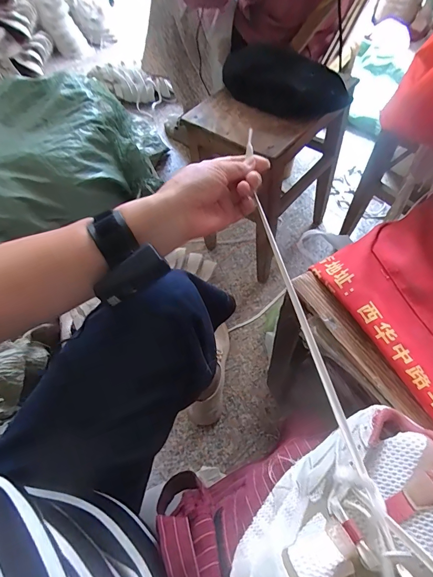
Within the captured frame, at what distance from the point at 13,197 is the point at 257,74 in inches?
25.64

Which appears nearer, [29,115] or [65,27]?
[29,115]

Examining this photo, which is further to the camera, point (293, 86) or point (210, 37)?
point (210, 37)

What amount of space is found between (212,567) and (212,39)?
1.11 m

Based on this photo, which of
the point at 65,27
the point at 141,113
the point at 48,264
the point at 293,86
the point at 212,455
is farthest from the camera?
the point at 65,27

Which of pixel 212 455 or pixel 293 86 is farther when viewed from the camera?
pixel 212 455

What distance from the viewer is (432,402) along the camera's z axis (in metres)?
0.33

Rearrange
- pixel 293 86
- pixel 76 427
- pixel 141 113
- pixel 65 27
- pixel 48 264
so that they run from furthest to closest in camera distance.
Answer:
pixel 65 27 → pixel 141 113 → pixel 293 86 → pixel 76 427 → pixel 48 264

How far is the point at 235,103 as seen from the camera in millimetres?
722

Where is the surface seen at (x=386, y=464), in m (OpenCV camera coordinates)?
(0.141, 0.147, 0.289)

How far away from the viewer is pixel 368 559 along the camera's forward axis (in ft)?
0.83

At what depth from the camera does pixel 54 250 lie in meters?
0.33

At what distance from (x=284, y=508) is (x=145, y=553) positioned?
14.2 centimetres

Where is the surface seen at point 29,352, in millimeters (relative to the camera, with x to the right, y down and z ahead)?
(-408, 141, 760)

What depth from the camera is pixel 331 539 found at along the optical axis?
0.871 ft

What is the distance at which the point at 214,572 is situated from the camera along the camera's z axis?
30.8 cm

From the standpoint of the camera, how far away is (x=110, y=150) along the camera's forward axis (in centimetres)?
98.5

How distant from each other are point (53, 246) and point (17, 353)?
1.602ft

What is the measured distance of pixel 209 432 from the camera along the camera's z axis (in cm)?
79.0

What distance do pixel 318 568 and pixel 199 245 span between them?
2.924 feet

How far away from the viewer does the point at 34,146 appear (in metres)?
0.89

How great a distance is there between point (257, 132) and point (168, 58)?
713mm

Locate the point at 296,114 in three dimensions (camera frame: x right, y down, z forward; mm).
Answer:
(164, -356, 713)
